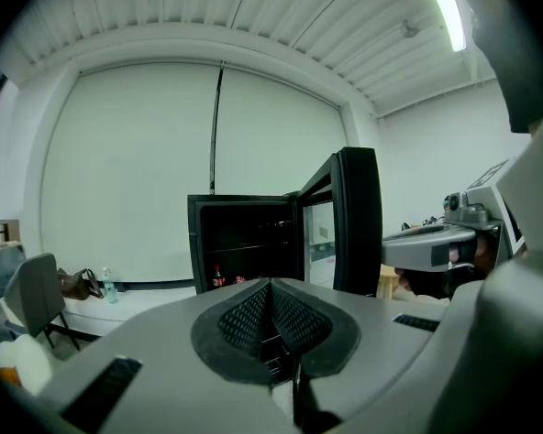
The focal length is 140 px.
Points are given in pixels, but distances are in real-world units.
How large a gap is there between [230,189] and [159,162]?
0.59 m

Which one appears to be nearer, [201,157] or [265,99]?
[201,157]

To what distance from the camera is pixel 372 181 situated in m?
0.12

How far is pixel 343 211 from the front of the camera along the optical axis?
125 millimetres

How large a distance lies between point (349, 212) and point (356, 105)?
2.59 metres

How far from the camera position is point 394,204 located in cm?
192.1

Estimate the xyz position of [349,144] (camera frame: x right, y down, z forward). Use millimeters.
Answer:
(1091, -1009, 1658)

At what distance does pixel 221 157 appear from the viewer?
3.360 feet

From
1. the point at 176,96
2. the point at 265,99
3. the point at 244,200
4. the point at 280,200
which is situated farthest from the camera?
the point at 265,99

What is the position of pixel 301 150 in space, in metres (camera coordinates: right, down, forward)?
(0.315, -0.694, 1.344)

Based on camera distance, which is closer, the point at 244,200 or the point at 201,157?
the point at 244,200

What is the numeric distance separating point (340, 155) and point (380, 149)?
8.691 feet

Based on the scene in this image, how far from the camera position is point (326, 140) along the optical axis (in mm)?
1504

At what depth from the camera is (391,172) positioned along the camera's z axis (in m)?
1.89

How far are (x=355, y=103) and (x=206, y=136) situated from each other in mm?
2212

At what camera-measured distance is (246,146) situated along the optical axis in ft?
3.63

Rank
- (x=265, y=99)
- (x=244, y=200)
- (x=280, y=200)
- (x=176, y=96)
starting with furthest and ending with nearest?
(x=265, y=99) → (x=176, y=96) → (x=280, y=200) → (x=244, y=200)

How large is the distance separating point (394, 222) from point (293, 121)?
7.386 feet

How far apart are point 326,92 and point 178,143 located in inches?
75.73

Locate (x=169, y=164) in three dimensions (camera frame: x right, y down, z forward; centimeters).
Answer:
(-74.8, -38.3, 83.0)

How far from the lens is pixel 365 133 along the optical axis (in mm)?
1636

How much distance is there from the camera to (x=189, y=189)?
0.91 meters

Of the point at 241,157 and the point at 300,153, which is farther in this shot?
the point at 300,153
